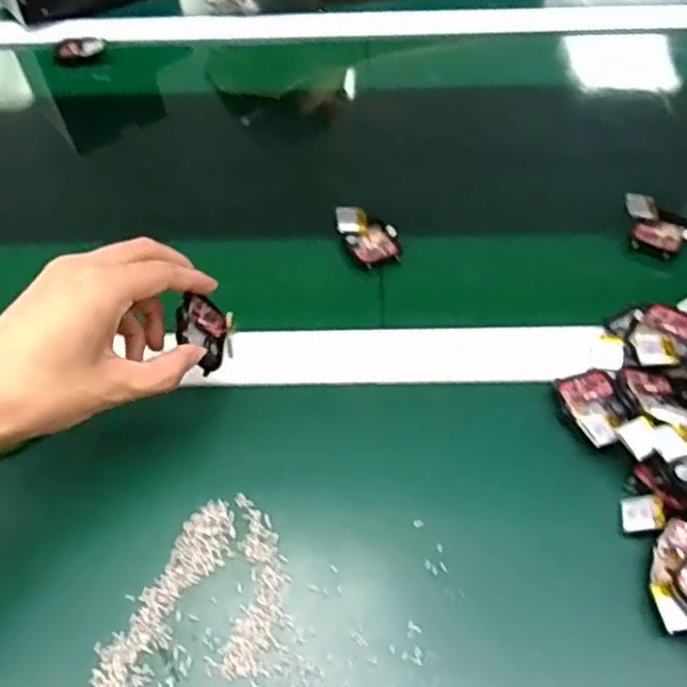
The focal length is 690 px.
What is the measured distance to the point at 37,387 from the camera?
0.303 metres

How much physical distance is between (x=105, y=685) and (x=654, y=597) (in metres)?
0.262

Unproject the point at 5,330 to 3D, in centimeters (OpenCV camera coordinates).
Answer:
(-15.6, -0.6, 31.6)

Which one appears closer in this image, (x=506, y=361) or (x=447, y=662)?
(x=447, y=662)

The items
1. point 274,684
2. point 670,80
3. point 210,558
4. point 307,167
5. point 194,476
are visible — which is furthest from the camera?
point 307,167

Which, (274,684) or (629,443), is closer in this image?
(274,684)

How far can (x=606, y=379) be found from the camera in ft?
1.357

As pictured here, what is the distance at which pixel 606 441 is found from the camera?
0.379m

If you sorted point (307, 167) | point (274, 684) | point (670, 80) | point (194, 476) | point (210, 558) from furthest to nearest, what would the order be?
1. point (307, 167)
2. point (670, 80)
3. point (194, 476)
4. point (210, 558)
5. point (274, 684)

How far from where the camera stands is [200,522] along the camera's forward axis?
1.209 ft

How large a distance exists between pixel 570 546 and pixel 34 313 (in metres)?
0.290

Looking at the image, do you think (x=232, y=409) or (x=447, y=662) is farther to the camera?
(x=232, y=409)

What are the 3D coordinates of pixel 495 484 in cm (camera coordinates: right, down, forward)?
(8.4, 7.8, 38.3)

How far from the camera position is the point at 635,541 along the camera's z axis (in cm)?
35.7

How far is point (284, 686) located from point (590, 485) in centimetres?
19.0

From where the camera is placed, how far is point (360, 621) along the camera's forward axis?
13.32 inches

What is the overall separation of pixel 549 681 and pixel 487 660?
0.029m

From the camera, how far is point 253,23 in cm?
76.1

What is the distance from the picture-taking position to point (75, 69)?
0.688 m

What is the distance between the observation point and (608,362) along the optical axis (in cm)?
42.0

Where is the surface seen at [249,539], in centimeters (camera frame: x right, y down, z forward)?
(-5.0, 10.3, 36.4)

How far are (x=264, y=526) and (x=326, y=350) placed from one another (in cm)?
12.1

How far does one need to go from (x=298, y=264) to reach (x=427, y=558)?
22.6 cm
